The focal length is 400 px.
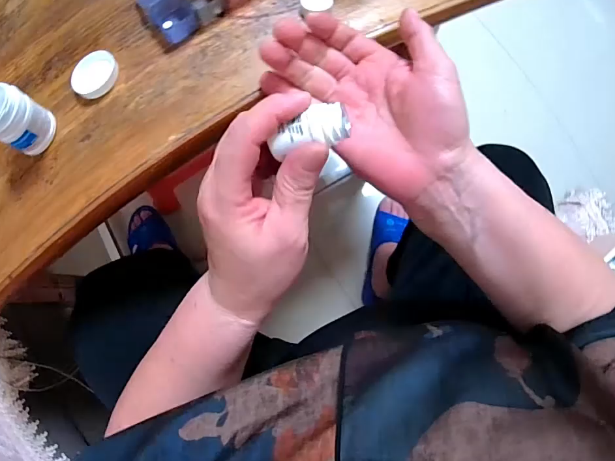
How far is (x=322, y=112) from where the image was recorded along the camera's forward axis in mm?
213

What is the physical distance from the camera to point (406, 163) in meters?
0.23

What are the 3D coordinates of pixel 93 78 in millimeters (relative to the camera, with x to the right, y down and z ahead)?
(-169, -125, 272)

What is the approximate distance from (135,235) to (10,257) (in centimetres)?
60.2

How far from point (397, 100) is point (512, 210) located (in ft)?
0.34

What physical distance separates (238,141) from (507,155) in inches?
17.06

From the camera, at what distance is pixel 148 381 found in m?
0.29

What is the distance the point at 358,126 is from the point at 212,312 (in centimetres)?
15.8

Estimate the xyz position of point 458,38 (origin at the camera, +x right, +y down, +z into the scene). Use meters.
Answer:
(0.420, -0.553, 0.993)

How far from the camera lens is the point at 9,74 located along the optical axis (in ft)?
0.95

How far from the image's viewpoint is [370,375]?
0.766ft

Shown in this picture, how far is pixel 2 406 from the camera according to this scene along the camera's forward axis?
506 mm

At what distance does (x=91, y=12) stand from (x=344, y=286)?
73.9 cm

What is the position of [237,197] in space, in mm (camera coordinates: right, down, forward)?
(-38, -18, 217)

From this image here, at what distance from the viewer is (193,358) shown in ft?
0.87

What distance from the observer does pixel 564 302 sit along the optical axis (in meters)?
0.25

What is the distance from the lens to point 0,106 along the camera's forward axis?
0.21m

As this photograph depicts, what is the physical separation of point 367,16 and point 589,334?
0.984 ft
